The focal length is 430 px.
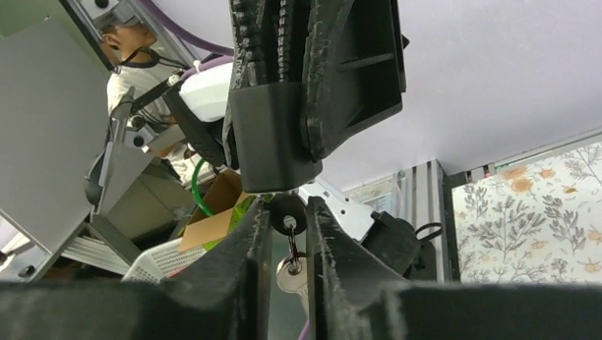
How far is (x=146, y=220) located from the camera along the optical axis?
329.7cm

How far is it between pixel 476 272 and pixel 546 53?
35.5 centimetres

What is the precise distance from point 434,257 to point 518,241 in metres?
0.116

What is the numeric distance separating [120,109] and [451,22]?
1.994ft

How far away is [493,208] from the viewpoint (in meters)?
0.645

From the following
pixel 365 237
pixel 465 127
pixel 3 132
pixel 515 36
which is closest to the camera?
pixel 365 237

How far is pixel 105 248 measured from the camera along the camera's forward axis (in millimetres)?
2329

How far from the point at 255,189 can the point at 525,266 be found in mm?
526

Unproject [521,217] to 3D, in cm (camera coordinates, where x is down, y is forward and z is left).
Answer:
(6.6, 60.2, -30.8)

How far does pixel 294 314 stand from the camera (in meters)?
0.720

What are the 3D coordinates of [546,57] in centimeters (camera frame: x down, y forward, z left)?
(-17.5, 65.5, -38.0)

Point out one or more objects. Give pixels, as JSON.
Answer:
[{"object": "silver key", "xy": [292, 276]}]

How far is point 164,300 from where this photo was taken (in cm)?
3.8

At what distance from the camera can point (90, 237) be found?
7.551 ft

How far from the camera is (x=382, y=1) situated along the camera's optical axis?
0.574 ft

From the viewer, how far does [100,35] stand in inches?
27.48

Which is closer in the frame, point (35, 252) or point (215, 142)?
point (215, 142)

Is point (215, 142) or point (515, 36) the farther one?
point (515, 36)
